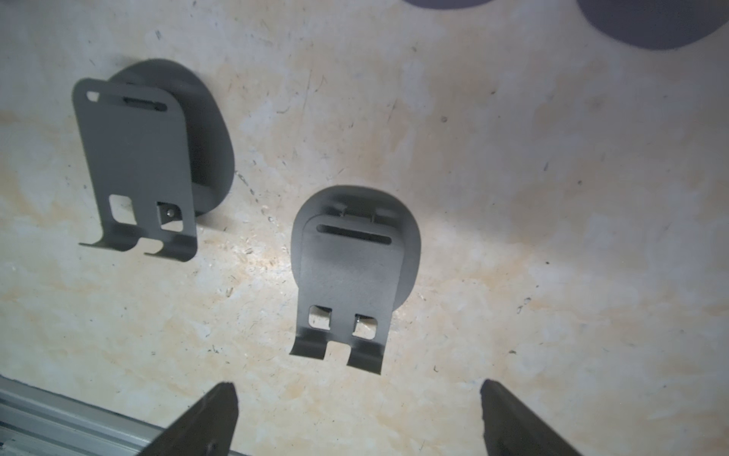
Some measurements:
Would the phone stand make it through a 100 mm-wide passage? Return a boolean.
true

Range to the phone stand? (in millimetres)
roughly 149 mm

